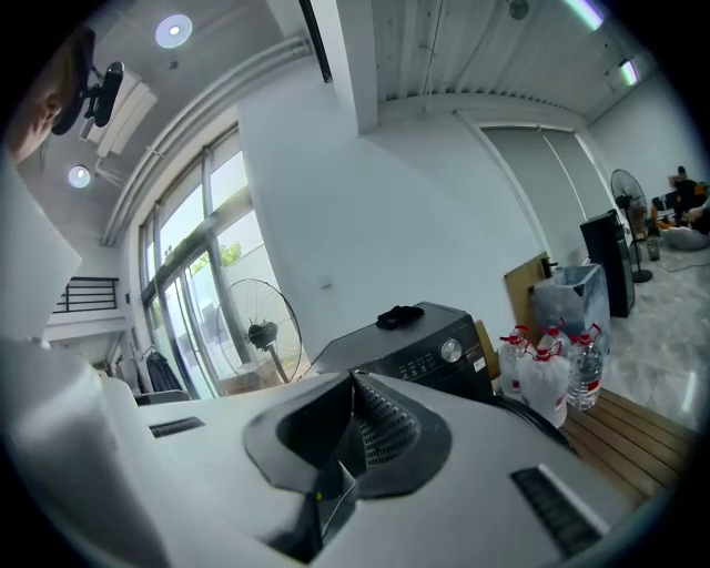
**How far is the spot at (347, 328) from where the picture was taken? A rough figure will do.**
Maybe 4 feet.

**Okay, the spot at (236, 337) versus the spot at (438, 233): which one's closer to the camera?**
Looks like the spot at (438, 233).

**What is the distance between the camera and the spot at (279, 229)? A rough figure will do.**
The spot at (279, 229) sits about 4 feet away.

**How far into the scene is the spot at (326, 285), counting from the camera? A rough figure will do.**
Estimated at 4 feet.

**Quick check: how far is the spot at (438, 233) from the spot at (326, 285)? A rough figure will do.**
That's roughly 3 feet.

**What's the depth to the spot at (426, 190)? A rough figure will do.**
4 feet, roughly.

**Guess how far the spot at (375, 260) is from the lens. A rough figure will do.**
I'd say 4 feet.

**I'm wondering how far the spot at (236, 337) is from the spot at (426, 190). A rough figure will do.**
Best guess: 8 feet.

